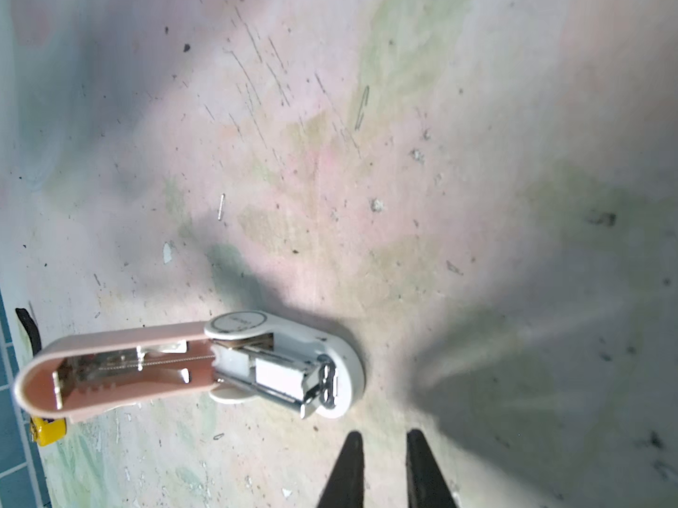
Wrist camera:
- Please give distance of the stapler seen at 194,366 from the table seen at 654,263. No need to be exact.
- About 15 cm.
- Of the table seen at 654,263 and the stapler seen at 194,366, which sits deeper in the scene?
- The stapler.
- What is the depth value of point 50,303? No need to be exact.
- About 38 cm.
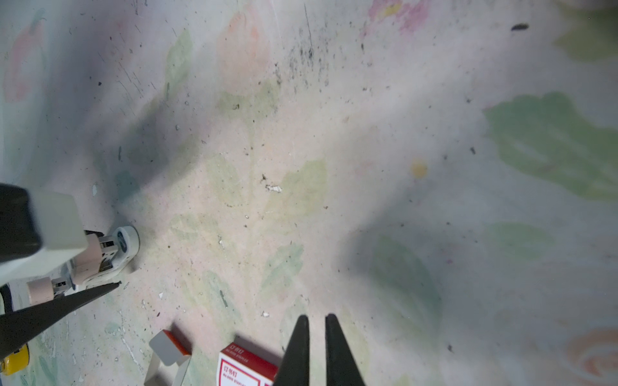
- Please give distance of the white-and-red staple box seen at 247,364 from point 133,335. No need to be exact.
- About 16 cm.
- Of the white-and-red staple box seen at 247,364 and point 133,335, which sits deeper in the scene?
- Point 133,335.
- What is the depth value of point 283,350? No need to be exact.
- About 14 cm.
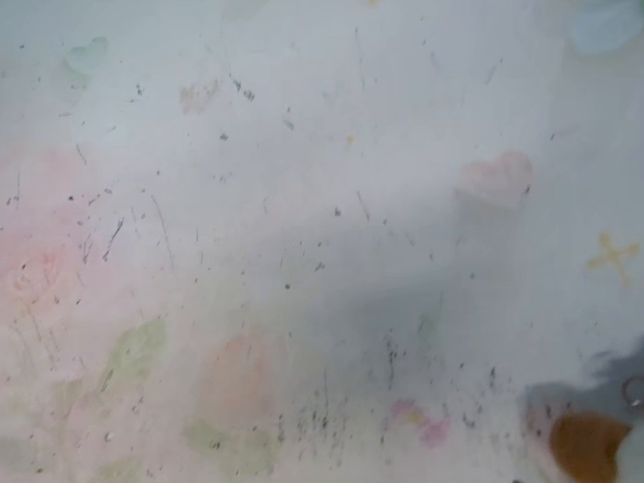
- Please give distance of point 593,71 from point 544,418. No need to be exact.
- About 19 cm.
- Of point 544,418 and point 383,243, which sits deeper in the scene?
- Point 383,243.
- What is the depth value of point 532,474? No need to be exact.
- About 20 cm.
